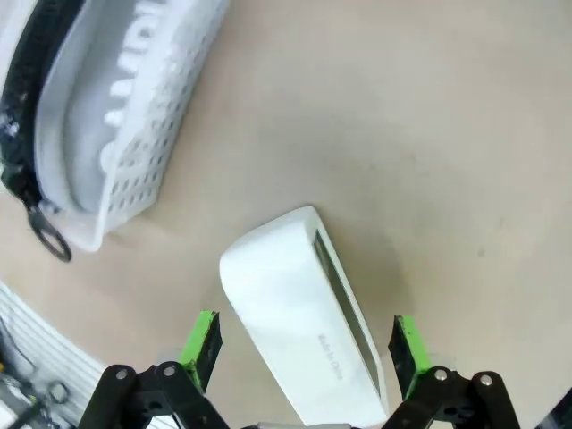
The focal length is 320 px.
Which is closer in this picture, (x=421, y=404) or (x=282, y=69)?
(x=421, y=404)

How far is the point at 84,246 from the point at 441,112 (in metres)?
0.223

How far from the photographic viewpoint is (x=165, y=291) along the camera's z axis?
0.237m

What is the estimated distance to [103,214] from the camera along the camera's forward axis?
0.146 metres

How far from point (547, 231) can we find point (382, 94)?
6.20 inches

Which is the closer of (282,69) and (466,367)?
(282,69)

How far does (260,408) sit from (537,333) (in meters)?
0.249

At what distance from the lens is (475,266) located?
197 mm

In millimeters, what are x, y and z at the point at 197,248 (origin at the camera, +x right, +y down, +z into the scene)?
(-64, 19, 223)

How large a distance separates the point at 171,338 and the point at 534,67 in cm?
34.9

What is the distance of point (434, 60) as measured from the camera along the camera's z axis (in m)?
0.170

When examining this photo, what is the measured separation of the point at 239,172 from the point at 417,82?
128mm

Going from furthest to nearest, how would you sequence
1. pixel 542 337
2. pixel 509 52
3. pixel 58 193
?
pixel 542 337
pixel 509 52
pixel 58 193

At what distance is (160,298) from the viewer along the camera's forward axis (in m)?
0.239

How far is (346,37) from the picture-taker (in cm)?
17.6

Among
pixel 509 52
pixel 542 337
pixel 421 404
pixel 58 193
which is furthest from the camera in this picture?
pixel 542 337

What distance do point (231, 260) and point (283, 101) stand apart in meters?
0.104

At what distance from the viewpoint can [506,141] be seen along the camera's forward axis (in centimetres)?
17.4

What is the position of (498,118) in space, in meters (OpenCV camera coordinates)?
(0.138, -0.067, 0.172)

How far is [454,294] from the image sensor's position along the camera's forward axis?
0.668 feet

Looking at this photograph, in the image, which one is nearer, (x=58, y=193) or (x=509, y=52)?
(x=58, y=193)

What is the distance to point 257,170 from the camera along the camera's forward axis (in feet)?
0.669

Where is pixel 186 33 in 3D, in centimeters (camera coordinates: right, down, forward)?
(-5.8, -10.9, 15.8)
